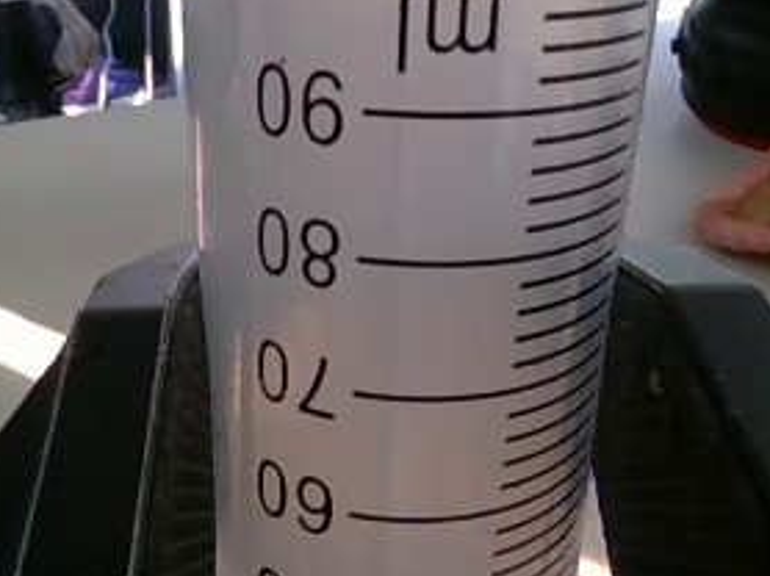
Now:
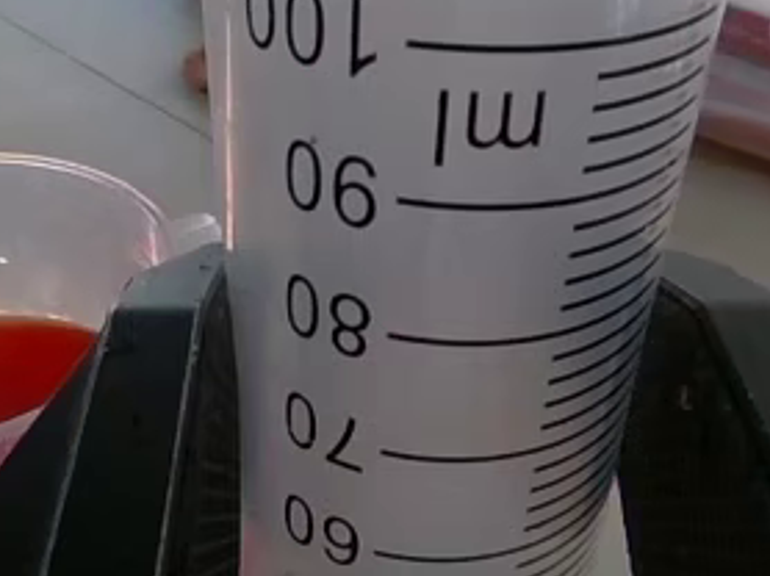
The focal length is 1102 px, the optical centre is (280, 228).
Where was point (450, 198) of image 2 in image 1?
moved
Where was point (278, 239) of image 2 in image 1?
moved
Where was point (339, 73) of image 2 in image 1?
moved
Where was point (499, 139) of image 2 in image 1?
moved
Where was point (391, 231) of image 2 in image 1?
moved
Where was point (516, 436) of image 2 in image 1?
moved
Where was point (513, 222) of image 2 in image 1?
moved
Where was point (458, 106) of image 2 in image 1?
moved
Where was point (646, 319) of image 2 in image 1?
on the gripper
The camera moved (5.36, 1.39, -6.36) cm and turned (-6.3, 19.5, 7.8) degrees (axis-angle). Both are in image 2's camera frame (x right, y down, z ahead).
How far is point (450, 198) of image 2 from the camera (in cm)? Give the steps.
In image 1: it moved, so can't triangulate
Depth by eye ≈ 6.7 cm
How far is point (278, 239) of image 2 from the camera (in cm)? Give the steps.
In image 1: it moved, so can't triangulate
Depth by eye ≈ 7.5 cm
